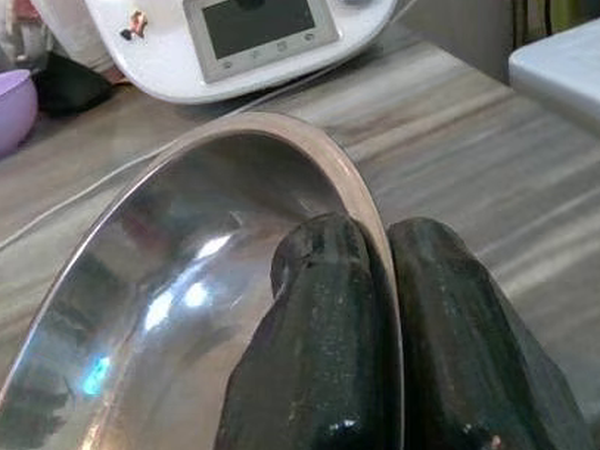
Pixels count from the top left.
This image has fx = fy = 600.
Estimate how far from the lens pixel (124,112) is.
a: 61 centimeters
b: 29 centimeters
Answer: a
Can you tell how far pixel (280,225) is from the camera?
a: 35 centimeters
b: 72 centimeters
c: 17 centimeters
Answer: c
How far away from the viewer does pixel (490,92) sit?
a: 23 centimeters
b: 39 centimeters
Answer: b
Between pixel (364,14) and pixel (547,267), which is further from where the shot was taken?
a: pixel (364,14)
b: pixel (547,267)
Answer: a
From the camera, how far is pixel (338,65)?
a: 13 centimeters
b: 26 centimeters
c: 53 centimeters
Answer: c
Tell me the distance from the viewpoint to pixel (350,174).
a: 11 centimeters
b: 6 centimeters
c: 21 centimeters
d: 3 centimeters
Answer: a
